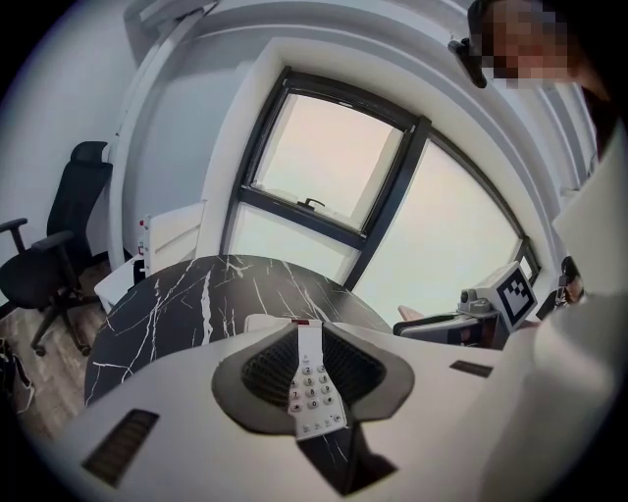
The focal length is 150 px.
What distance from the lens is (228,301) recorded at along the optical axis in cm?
31.5

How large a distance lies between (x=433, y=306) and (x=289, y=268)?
112.6cm

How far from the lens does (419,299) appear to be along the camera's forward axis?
89.6 cm

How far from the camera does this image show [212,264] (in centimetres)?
40.4

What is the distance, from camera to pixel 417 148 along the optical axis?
58.4cm

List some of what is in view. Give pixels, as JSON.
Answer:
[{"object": "phone", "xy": [316, 401]}]

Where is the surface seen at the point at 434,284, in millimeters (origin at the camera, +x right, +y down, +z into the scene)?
(870, 218, 845)

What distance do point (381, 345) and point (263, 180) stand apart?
38.27 inches

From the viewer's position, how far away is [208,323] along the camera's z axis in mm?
244

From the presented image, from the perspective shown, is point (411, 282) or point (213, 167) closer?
point (213, 167)

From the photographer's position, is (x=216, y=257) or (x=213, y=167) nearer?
(x=216, y=257)

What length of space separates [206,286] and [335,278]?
2.520 ft

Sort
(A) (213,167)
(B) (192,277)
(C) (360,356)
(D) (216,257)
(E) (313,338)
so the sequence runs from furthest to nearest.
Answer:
(A) (213,167), (D) (216,257), (B) (192,277), (E) (313,338), (C) (360,356)

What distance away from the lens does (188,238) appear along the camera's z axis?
475mm

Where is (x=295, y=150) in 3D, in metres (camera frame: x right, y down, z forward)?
(-0.080, -0.598, 0.751)

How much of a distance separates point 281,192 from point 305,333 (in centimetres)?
81.0

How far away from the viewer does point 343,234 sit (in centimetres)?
82.1

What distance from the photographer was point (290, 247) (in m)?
0.92
